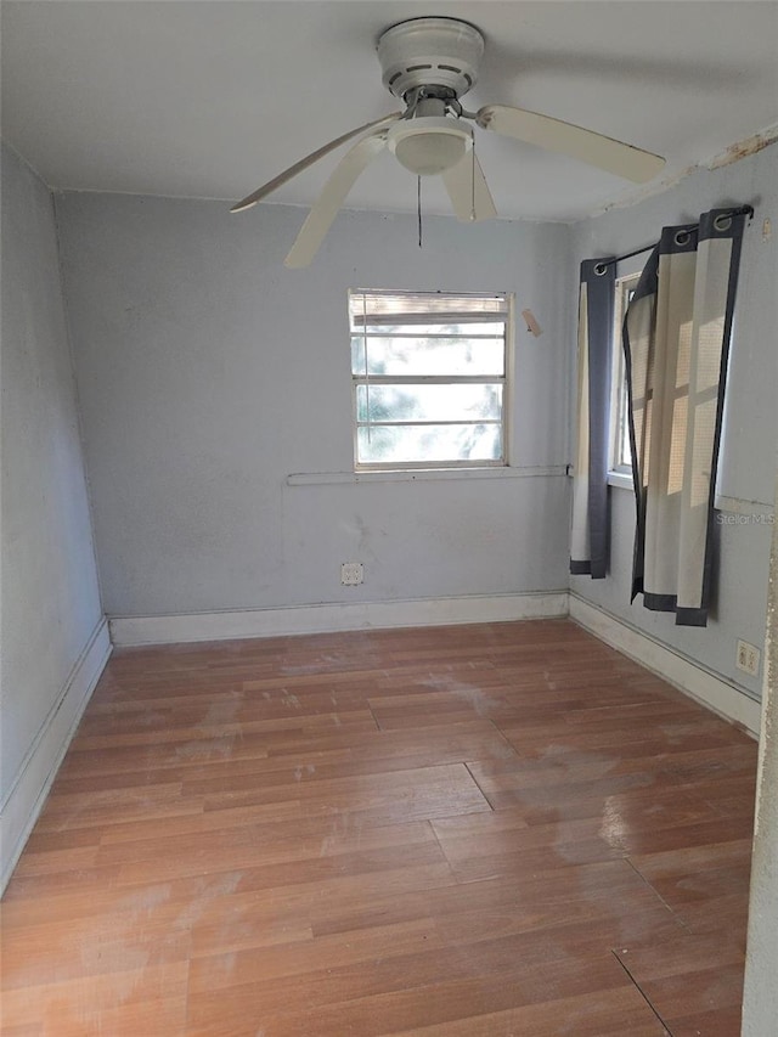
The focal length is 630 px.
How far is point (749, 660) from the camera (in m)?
2.523
